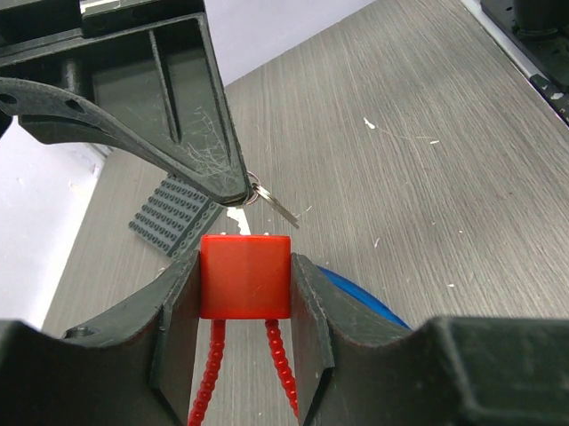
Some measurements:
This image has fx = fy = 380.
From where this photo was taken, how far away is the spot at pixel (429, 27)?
0.515 meters
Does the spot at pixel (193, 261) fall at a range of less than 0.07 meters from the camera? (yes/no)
no
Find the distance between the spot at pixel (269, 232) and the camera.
0.443 meters
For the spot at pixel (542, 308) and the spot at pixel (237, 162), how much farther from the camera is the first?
0.120 meters
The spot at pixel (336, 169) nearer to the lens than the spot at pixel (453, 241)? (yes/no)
no
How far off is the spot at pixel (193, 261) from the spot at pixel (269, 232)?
0.313 meters
